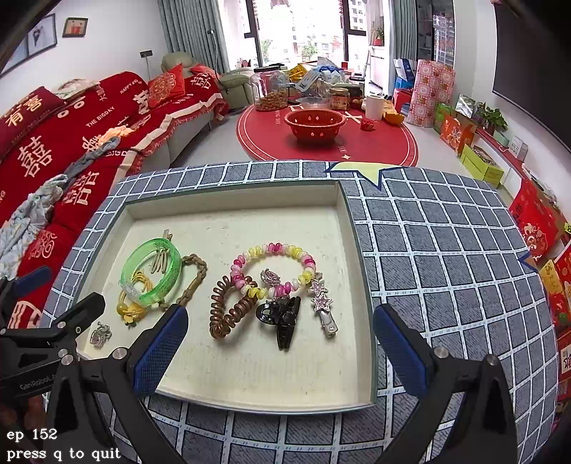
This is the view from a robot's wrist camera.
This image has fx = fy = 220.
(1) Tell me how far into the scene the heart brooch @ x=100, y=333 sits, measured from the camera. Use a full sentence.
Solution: The heart brooch @ x=100, y=333 is at a depth of 16.2 cm.
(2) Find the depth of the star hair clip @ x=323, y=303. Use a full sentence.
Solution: The camera's distance to the star hair clip @ x=323, y=303 comes out to 16.9 cm.
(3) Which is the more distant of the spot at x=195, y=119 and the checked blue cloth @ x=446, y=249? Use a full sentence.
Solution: Comparing the checked blue cloth @ x=446, y=249 and the spot at x=195, y=119, the more distant object is the spot at x=195, y=119.
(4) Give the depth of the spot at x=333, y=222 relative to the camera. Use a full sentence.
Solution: The camera sees the spot at x=333, y=222 at a depth of 23.4 cm.
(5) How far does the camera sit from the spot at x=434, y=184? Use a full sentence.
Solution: From where the picture was taken, the spot at x=434, y=184 is about 26.6 cm away.
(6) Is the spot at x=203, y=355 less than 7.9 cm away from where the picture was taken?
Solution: no
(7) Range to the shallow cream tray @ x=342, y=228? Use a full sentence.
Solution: Along the camera's viewing axis, the shallow cream tray @ x=342, y=228 is 21.8 cm out.
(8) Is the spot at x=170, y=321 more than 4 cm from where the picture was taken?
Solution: yes
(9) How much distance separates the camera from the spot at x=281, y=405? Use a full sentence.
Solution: From where the picture was taken, the spot at x=281, y=405 is about 12.8 cm away.
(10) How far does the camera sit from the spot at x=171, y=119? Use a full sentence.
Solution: The spot at x=171, y=119 sits 114.7 cm from the camera.
